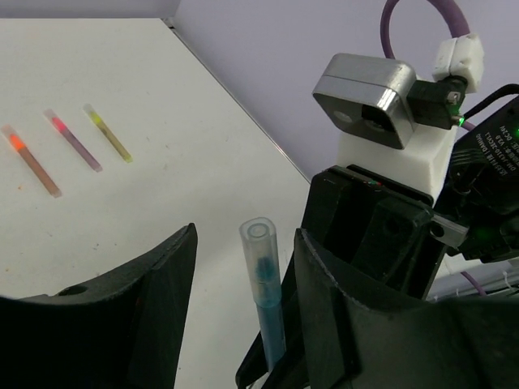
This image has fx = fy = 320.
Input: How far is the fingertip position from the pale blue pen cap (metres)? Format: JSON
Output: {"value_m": 0.039}
